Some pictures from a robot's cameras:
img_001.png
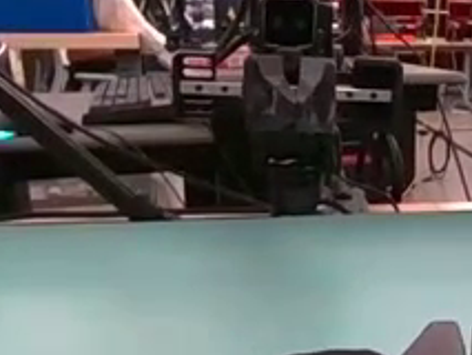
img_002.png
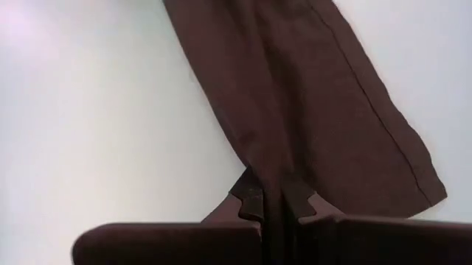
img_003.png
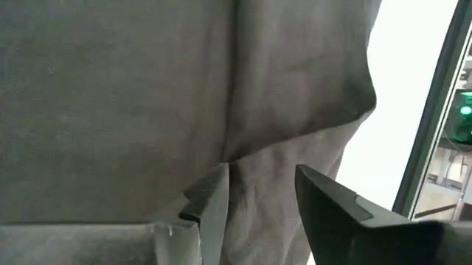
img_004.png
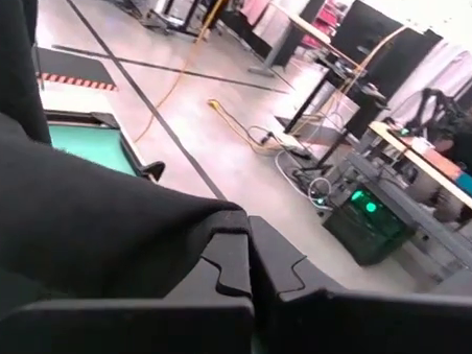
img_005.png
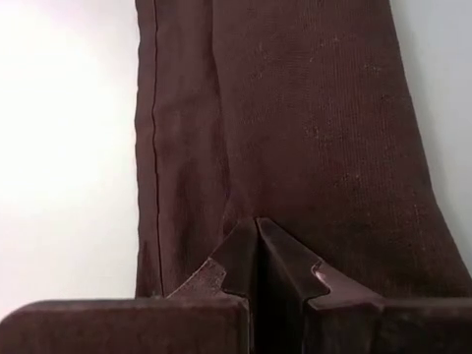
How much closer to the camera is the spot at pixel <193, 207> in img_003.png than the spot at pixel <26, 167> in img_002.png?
5.2 inches.

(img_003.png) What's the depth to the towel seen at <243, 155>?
4.8 inches.

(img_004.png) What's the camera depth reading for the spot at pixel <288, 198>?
123.3 inches.

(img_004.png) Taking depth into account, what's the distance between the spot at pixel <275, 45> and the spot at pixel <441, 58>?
116.6 inches.

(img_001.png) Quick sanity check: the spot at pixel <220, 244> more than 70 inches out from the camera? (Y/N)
N.

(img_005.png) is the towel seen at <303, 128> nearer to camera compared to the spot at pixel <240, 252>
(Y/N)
N.

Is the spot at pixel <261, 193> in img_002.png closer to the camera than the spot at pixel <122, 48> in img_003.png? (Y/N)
Y.

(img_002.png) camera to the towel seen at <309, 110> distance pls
4.8 inches.

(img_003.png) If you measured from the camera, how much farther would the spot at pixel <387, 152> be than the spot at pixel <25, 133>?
6.3 inches.

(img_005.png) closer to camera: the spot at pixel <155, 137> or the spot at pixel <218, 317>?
The spot at pixel <218, 317>.

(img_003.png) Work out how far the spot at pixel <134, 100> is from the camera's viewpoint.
4.1 inches.

